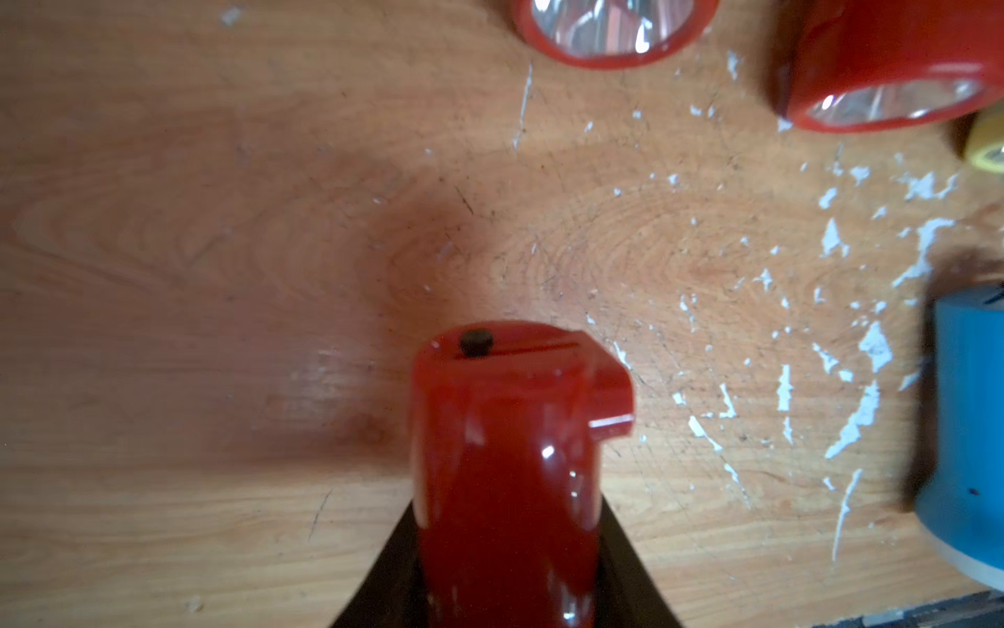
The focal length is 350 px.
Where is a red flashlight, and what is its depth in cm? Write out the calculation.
Pixel: (591, 33)
Edges: (521, 34), (699, 34)
Span in pixels = 699 - 521 = 178 px
True span ~ 4.3 cm
Distance from the camera = focal length * true span / span in pixels = 350 * 4.3 / 178 = 8.5 cm
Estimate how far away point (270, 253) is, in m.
0.10
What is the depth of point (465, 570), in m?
0.06
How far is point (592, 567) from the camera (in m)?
0.07
